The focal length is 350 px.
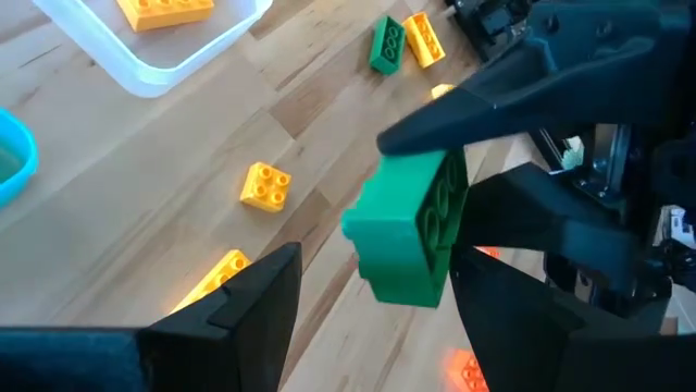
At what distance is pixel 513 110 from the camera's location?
99 mm

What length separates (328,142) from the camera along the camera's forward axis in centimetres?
36.9

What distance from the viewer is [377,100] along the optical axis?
1.386 feet

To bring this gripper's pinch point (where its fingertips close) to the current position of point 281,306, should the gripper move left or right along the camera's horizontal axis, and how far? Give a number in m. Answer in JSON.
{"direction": "left", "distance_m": 0.026}

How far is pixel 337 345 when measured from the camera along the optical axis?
1.095ft

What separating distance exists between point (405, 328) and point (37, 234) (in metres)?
0.33

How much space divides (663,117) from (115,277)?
30.2cm

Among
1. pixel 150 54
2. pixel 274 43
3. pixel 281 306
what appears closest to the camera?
pixel 281 306

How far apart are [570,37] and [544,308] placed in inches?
3.38

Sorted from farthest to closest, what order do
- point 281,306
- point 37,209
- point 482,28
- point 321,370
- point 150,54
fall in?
point 482,28
point 321,370
point 150,54
point 37,209
point 281,306

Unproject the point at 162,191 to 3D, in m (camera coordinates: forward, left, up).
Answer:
(0.267, 0.143, 0.006)

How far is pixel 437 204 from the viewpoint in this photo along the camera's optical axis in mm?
99

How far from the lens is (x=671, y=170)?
4.50 inches

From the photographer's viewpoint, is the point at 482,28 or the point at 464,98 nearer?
the point at 464,98

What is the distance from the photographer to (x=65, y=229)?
0.23 meters

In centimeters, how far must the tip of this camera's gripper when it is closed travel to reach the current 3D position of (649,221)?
10.1

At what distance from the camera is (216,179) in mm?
293

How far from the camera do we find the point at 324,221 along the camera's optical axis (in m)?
0.35

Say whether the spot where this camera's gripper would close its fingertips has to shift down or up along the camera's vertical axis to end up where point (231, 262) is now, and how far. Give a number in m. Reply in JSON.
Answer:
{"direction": "down", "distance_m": 0.030}

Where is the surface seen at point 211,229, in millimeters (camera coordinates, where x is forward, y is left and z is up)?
(284, 112, -24)

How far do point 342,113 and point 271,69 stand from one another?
3.44 inches

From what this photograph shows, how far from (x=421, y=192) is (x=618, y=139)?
0.09m

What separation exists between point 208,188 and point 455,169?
0.23 m

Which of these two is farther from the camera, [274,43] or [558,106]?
[274,43]

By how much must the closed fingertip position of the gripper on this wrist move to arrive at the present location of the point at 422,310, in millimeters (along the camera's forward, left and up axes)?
(298, -74, -111)

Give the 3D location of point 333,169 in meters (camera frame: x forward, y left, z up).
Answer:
(0.366, 0.018, 0.031)

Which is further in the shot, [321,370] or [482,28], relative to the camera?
[482,28]
